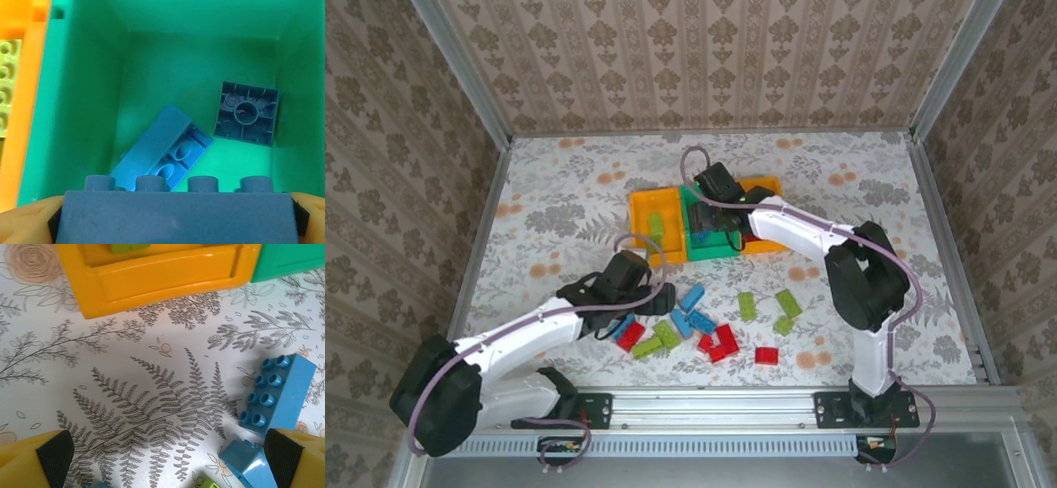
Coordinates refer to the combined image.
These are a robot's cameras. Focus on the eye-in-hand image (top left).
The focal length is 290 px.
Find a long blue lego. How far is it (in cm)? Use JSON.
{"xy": [176, 238], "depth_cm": 6.9}
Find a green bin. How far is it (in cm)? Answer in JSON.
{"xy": [84, 68], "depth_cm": 13.5}
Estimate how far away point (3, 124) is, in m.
0.175
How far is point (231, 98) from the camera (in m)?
0.163
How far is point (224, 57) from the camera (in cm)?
18.6
